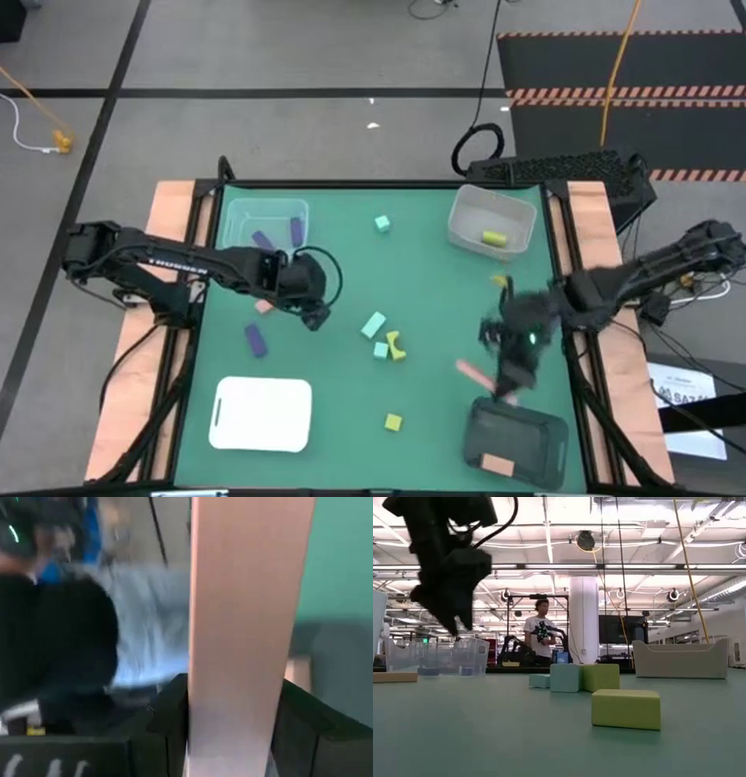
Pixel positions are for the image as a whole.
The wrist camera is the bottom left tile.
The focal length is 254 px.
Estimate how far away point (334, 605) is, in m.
0.248
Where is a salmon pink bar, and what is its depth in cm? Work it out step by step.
Location: (247, 622)
Endpoints: (189, 636), (290, 639)
Apparent size = sqrt((290 - 189)^2 + (639 - 636)^2) = 101 px
Real size ≈ 2.8 cm
Depth = focal length * real size / apparent size = 254 * 2.8 / 101 = 7.0 cm
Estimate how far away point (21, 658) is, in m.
0.468
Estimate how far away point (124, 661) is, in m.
0.584
